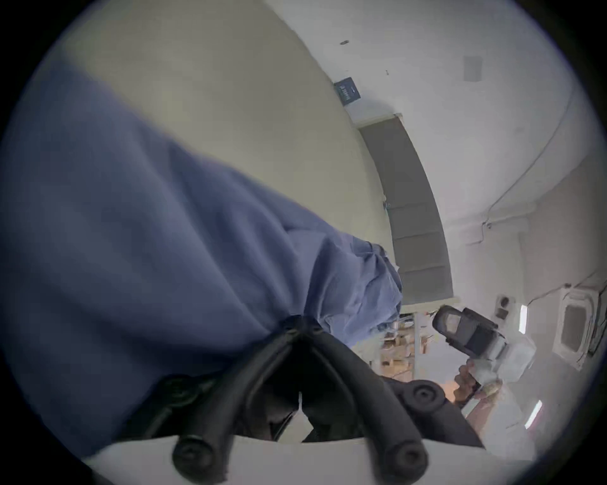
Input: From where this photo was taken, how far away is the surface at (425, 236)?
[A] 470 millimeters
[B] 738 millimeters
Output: B
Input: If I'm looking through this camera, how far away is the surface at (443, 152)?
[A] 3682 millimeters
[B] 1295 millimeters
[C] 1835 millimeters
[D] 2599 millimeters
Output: B
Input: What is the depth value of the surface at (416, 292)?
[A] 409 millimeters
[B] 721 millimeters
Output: B
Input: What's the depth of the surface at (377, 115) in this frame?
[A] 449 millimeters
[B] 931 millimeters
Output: B
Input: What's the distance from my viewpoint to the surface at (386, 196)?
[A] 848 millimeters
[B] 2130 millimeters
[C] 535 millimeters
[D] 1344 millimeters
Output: A
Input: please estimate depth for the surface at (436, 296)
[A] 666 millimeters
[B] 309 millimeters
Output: A
